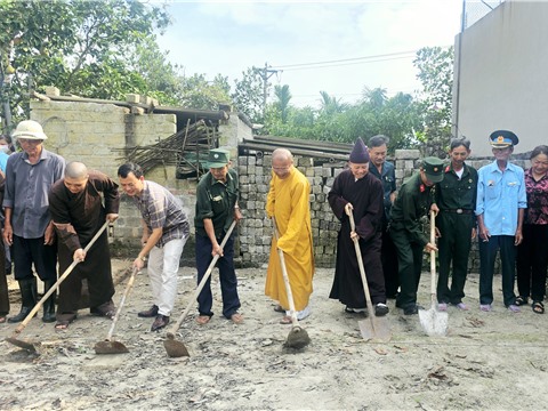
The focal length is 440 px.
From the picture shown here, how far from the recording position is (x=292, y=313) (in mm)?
3804

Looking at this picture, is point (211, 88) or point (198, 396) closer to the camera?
point (198, 396)

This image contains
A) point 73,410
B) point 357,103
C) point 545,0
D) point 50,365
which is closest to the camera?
point 73,410

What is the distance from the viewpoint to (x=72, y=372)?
3579 mm

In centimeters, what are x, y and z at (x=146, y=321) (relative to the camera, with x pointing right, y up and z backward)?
(-136, -124, -478)

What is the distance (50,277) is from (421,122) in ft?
53.7

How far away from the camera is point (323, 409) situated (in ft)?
9.46

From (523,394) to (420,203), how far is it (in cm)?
219

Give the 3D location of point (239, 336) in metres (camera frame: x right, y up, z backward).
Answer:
(-0.33, -1.27, -4.28)

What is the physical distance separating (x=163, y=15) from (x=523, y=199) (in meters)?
11.2

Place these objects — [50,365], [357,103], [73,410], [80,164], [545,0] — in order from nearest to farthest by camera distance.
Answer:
[73,410], [50,365], [80,164], [545,0], [357,103]

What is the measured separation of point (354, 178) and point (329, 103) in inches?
829

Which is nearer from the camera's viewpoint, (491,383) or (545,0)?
(491,383)

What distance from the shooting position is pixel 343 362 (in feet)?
11.6

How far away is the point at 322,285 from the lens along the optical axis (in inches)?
247

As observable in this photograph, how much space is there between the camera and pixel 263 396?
3.08 meters

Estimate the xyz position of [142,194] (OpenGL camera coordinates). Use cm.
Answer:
(-128, 11, -436)

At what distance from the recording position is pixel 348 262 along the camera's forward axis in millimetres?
4684

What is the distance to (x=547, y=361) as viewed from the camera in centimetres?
352

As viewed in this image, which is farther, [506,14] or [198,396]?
[506,14]

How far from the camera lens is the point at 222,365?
3624 mm

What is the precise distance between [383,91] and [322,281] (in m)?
16.5

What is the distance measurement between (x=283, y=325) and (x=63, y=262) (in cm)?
238
